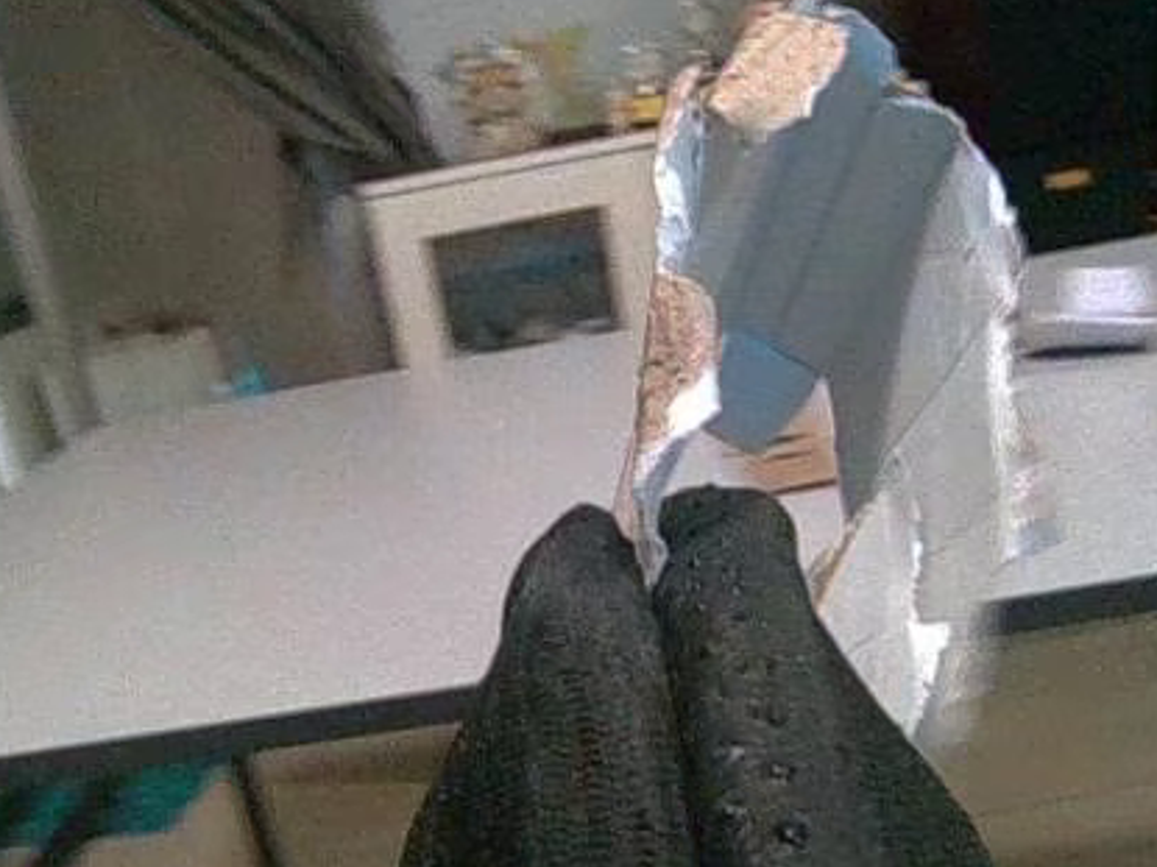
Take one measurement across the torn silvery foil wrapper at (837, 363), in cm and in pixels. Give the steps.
Actual size ≈ 4.0 cm
Endpoints: (647, 344), (1011, 382)
Apparent size = √((1011 - 647)² + (382 - 344)²) = 366 px
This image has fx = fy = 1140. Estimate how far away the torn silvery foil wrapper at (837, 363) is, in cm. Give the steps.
Distance = focal length · actual size / apparent size = 1140 · 4.0 / 366 = 12.5 cm
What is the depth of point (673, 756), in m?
0.066
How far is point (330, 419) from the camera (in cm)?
95.7
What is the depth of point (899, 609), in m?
0.121
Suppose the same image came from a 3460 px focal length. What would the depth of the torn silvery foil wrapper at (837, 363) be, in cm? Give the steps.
Distance = focal length · actual size / apparent size = 3460 · 4.0 / 366 = 37.8 cm
